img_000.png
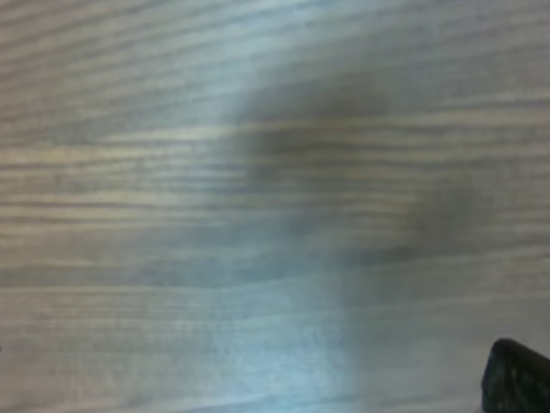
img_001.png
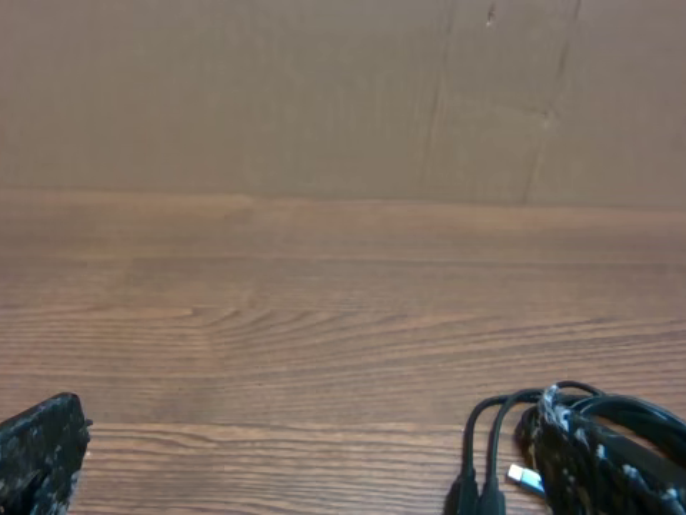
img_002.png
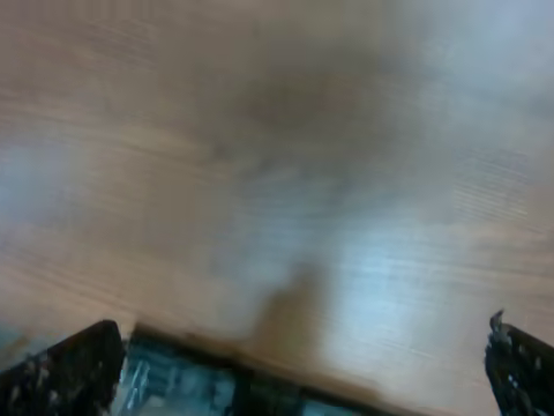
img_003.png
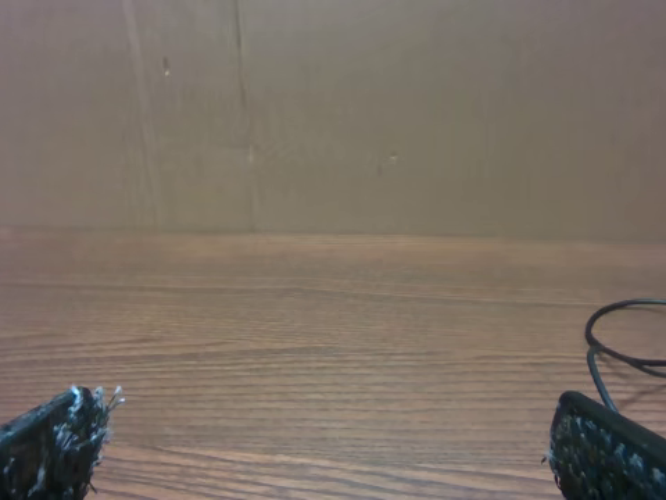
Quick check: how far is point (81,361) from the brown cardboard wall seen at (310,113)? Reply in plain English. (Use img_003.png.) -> roughly 38.0 cm
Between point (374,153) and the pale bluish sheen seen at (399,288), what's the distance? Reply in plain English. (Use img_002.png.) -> approx 11.3 cm
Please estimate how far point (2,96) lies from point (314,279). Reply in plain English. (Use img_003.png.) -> About 50.1 cm.
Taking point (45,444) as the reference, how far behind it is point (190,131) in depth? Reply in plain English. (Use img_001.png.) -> Approximately 49.4 cm.
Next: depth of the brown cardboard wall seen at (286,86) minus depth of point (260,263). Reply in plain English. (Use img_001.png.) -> Around 9.1 cm, I think.
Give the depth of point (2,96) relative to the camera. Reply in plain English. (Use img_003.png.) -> Somewhere near 60.8 cm.
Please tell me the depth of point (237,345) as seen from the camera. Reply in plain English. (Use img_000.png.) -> It's about 29.6 cm away.
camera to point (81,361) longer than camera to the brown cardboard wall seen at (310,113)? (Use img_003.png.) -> nope
